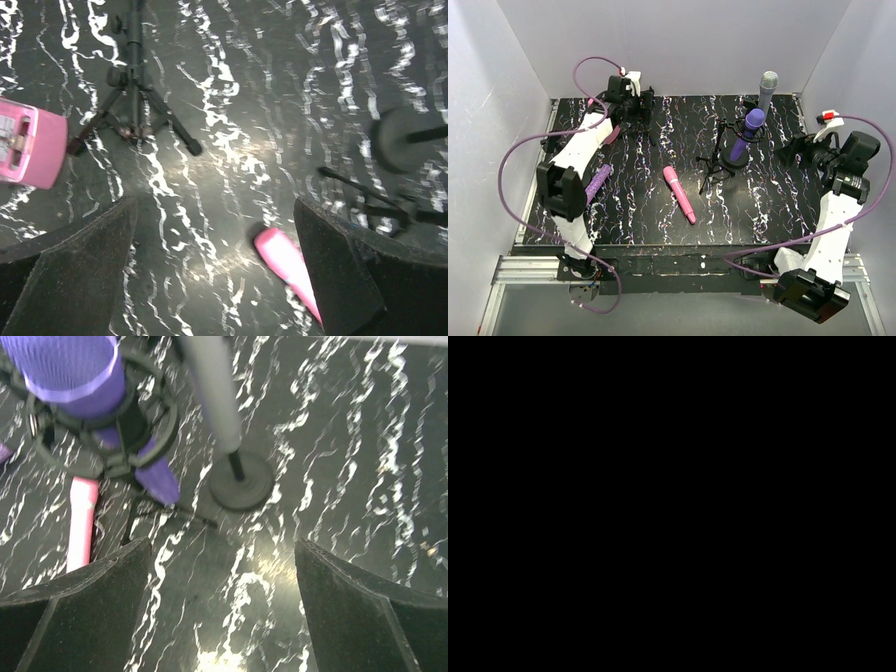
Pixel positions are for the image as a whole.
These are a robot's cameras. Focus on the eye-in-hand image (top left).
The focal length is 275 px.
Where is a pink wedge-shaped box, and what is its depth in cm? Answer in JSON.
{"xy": [31, 143], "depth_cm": 27.9}
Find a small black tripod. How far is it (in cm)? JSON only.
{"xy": [134, 105], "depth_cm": 31.5}
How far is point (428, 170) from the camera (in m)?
0.456
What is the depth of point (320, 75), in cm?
42.6
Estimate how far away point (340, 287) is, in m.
0.093
